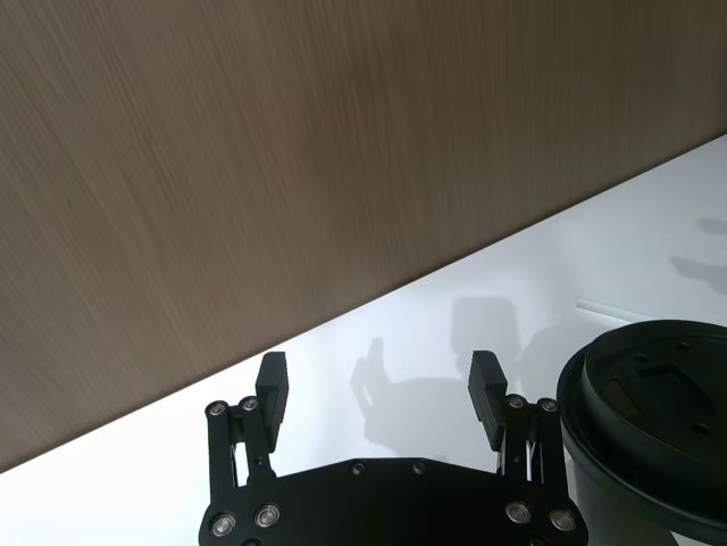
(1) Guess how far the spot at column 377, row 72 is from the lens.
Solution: 35.2 cm
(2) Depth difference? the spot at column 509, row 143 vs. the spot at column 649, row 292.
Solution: 8.2 cm
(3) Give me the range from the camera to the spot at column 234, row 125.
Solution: 31.9 cm
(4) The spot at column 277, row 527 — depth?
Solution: 10.7 cm
